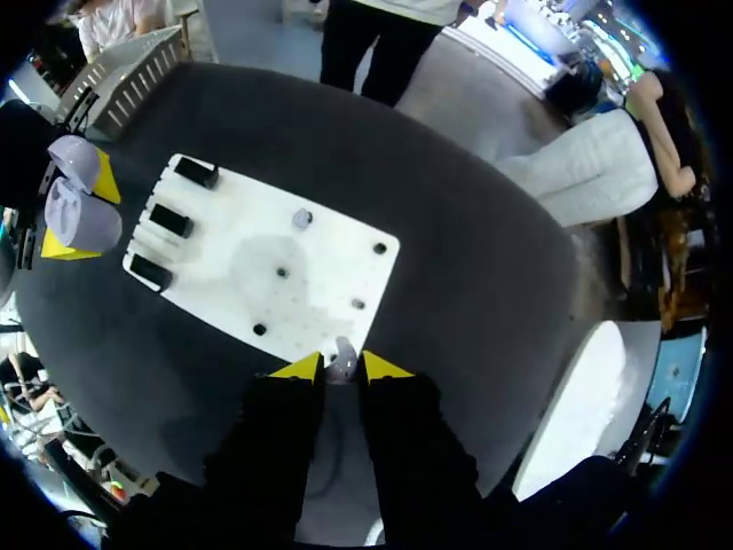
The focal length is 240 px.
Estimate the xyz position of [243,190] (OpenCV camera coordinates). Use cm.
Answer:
(-11.7, -8.3, 23.2)

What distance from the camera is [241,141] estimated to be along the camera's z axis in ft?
0.796

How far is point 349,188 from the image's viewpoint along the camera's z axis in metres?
0.257

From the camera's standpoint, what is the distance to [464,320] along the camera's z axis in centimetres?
26.0

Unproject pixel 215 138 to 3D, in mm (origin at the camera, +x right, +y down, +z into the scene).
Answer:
(-172, -164, 238)

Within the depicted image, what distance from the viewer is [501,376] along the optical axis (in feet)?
0.854

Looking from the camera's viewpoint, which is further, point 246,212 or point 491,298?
point 491,298

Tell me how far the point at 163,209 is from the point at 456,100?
5.425ft

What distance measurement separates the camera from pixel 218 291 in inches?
8.63

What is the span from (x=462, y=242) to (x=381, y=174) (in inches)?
4.89

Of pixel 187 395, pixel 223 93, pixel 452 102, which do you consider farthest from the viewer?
pixel 452 102

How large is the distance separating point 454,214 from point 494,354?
18.7 centimetres

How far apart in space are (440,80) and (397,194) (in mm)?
1562

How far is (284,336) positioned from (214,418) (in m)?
0.143

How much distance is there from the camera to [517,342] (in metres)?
0.269

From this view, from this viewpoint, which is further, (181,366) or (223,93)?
(223,93)

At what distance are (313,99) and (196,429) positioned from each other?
44.7cm

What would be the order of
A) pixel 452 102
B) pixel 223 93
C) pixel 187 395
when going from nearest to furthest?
1. pixel 187 395
2. pixel 223 93
3. pixel 452 102

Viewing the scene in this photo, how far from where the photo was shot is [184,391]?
203mm

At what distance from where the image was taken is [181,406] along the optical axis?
0.655 feet

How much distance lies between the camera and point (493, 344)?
0.263 metres

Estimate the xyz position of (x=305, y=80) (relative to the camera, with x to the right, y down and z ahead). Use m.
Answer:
(-0.068, -0.267, 0.265)

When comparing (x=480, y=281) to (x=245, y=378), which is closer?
(x=245, y=378)
